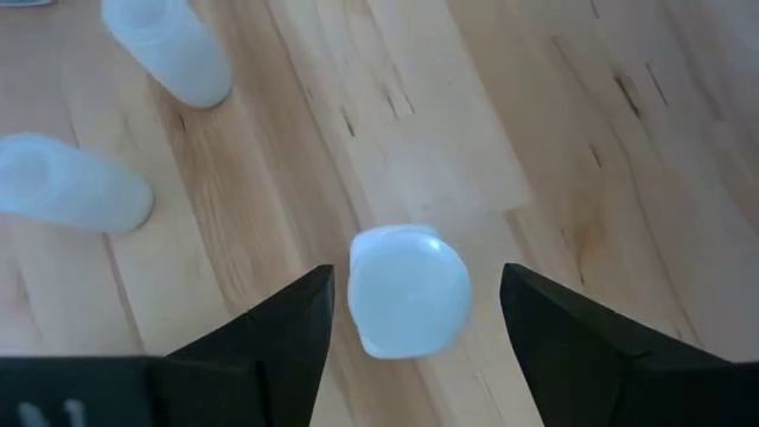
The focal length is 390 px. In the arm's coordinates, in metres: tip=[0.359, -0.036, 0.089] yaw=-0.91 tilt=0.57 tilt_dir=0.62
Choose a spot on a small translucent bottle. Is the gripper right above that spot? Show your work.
Small translucent bottle: pixel (157, 27)
Spot straight below the gripper: (416, 283)
Error right in the picture ~ -0.100 m
Error up in the picture ~ 0.099 m
Picture right, in the arm's axes = (cos(yaw), sin(yaw)) = (cos(-0.91), sin(-0.91)) = (0.614, -0.790)
Picture up, in the arm's axes = (-sin(yaw), cos(yaw)) = (0.790, 0.614)
Move = error right * picture right + error up * picture up = -0.100 * (0.614, -0.790) + 0.099 * (0.790, 0.614) = (0.017, 0.140) m
Goal = tip + move = (0.359, -0.036) + (0.017, 0.140) = (0.376, 0.104) m
Distance to move = sqrt(0.017**2 + 0.140**2) = 0.141 m
Lined up (within 0.02 m)? 0.141 >= 0.02, so no
